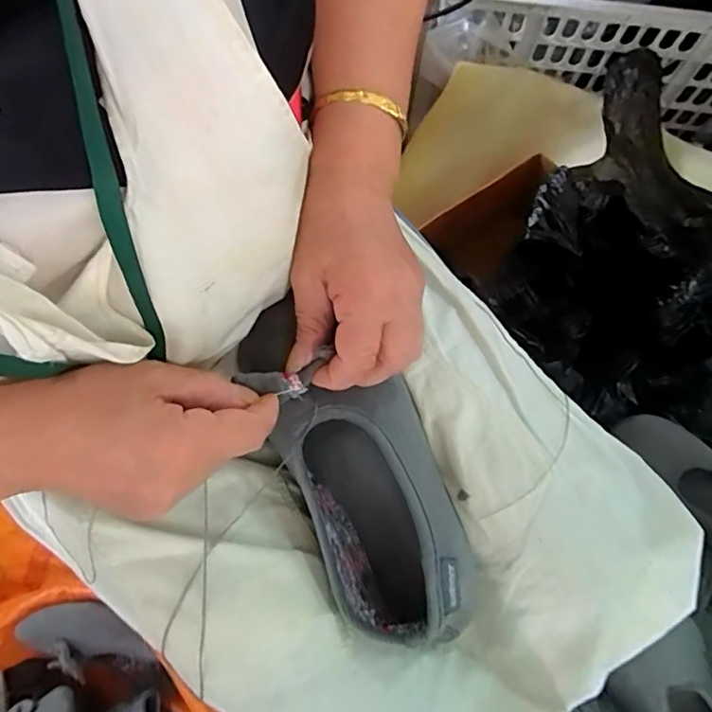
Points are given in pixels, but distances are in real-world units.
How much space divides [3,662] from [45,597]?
99 mm

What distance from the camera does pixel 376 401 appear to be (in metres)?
0.335

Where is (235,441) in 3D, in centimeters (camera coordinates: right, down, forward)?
(-6.1, 4.3, 27.4)

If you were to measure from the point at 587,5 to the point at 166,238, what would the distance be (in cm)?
68.3

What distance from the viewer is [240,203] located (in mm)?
234

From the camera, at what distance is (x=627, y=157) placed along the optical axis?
709mm

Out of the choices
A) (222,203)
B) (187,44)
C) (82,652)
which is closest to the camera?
(187,44)

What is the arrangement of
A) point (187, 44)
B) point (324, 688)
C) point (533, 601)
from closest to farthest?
point (187, 44) < point (324, 688) < point (533, 601)

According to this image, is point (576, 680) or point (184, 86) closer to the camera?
point (184, 86)

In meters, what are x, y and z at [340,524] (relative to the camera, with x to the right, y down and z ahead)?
(-0.011, 0.116, 0.373)

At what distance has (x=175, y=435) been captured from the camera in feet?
0.833

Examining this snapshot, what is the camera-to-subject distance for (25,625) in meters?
0.607

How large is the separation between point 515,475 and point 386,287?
15.1 cm

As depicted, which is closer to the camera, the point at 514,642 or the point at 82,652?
the point at 514,642

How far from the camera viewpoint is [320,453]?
37.3 cm

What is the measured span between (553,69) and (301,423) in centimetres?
70.8

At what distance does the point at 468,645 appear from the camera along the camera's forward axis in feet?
1.284

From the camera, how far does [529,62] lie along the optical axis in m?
0.769

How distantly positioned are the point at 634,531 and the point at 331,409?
206 millimetres

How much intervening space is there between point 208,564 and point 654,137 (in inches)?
28.64

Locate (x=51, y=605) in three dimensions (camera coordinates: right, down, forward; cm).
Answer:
(-34.5, 28.3, 61.1)

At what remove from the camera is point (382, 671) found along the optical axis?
32.7 cm

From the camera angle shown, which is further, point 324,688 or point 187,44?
point 324,688
